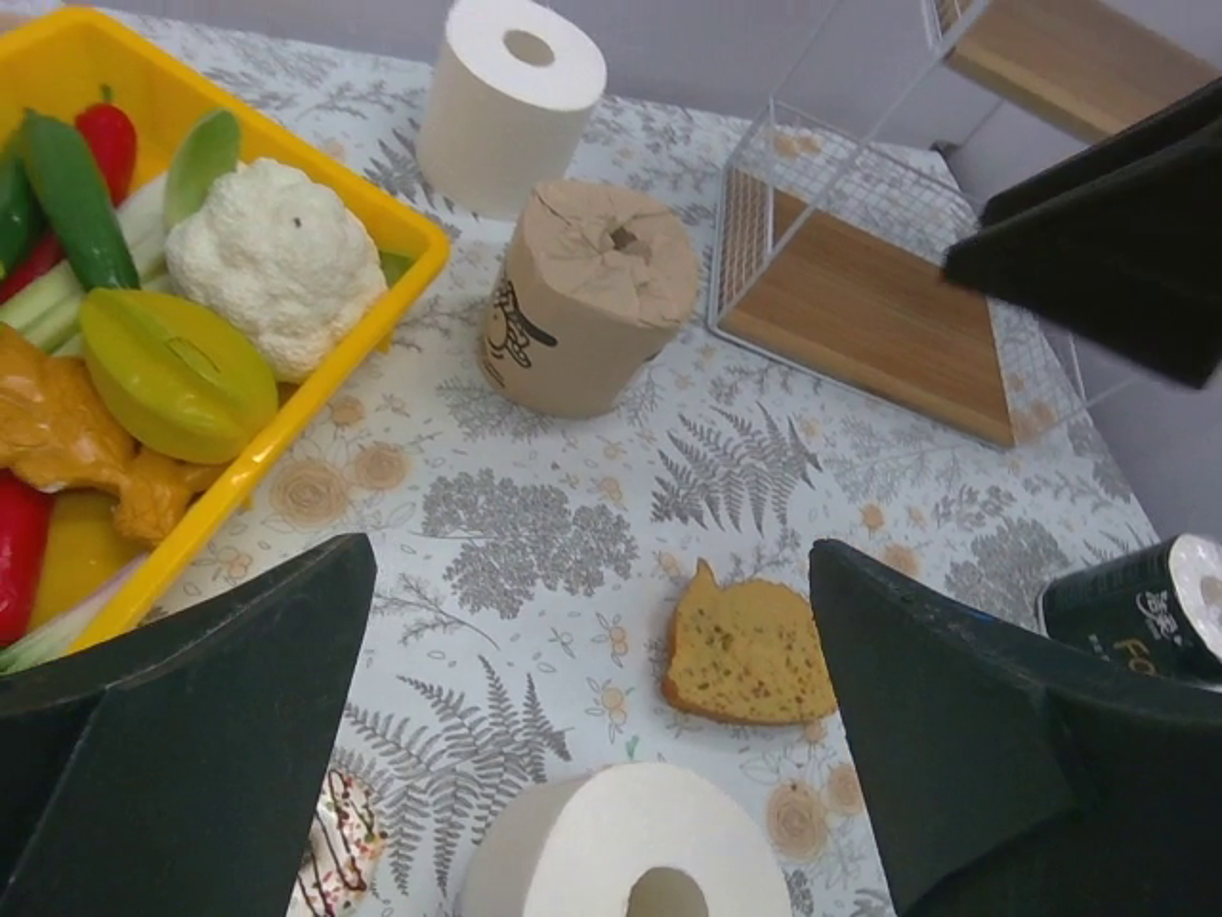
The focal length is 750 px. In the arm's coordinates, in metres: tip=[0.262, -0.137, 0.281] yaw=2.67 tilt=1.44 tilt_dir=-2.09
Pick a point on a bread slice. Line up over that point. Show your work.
Bread slice: at (749, 663)
Spot straight below the gripper: (374, 768)
Error right in the image ≈ 0.194 m
Error up in the image ≈ 0.066 m
Image right, in the arm's axes = (cos(yaw), sin(yaw)) = (cos(2.67), sin(2.67)) = (-0.891, 0.454)
Image up, in the arm's axes = (-sin(yaw), cos(yaw)) = (-0.454, -0.891)
Move = error right × image right + error up × image up = 0.194 × (-0.891, 0.454) + 0.066 × (-0.454, -0.891) = (-0.203, 0.029) m
Target = tip + move = (0.262, -0.137) + (-0.203, 0.029) = (0.059, -0.108) m
Distance to move = √((-0.203)² + 0.029²) = 0.205 m
Lined up before moving (within 0.02 m)? 0.205 ≥ 0.02, so no
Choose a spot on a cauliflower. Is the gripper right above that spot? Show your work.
Cauliflower: at (273, 253)
Spot straight below the gripper: (374, 768)
Error right in the image ≈ -0.098 m
Error up in the image ≈ 0.209 m
Image right, in the arm's axes = (cos(yaw), sin(yaw)) = (cos(2.67), sin(2.67)) = (-0.891, 0.454)
Image up, in the arm's axes = (-sin(yaw), cos(yaw)) = (-0.454, -0.891)
Move = error right × image right + error up × image up = -0.098 × (-0.891, 0.454) + 0.209 × (-0.454, -0.891) = (-0.008, -0.231) m
Target = tip + move = (0.262, -0.137) + (-0.008, -0.231) = (0.254, -0.368) m
Distance to move = √((-0.008)² + (-0.231)²) = 0.231 m
Lined up (within 0.02 m)? 0.231 ≥ 0.02, so no
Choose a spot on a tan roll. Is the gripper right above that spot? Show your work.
Tan roll: at (596, 287)
Spot straight below the gripper: (374, 768)
Error right in the image ≈ 0.057 m
Error up in the image ≈ 0.221 m
Image right, in the arm's axes = (cos(yaw), sin(yaw)) = (cos(2.67), sin(2.67)) = (-0.891, 0.454)
Image up, in the arm's axes = (-sin(yaw), cos(yaw)) = (-0.454, -0.891)
Move = error right × image right + error up × image up = 0.057 × (-0.891, 0.454) + 0.221 × (-0.454, -0.891) = (-0.151, -0.171) m
Target = tip + move = (0.262, -0.137) + (-0.151, -0.171) = (0.111, -0.308) m
Distance to move = √((-0.151)² + (-0.171)²) = 0.228 m
Lined up (within 0.02 m)? 0.228 ≥ 0.02, so no
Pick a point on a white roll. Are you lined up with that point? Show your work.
White roll: at (520, 77)
Spot straight below the gripper: (374, 768)
Error right in the image ≈ 0.006 m
Error up in the image ≈ 0.387 m
Image right, in the arm's axes = (cos(yaw), sin(yaw)) = (cos(2.67), sin(2.67)) = (-0.891, 0.454)
Image up, in the arm's axes = (-sin(yaw), cos(yaw)) = (-0.454, -0.891)
Move = error right × image right + error up × image up = 0.006 × (-0.891, 0.454) + 0.387 × (-0.454, -0.891) = (-0.181, -0.342) m
Target = tip + move = (0.262, -0.137) + (-0.181, -0.342) = (0.081, -0.479) m
Distance to move = √((-0.181)² + (-0.342)²) = 0.387 m
Lined up (within 0.02 m)? 0.387 ≥ 0.02, so no
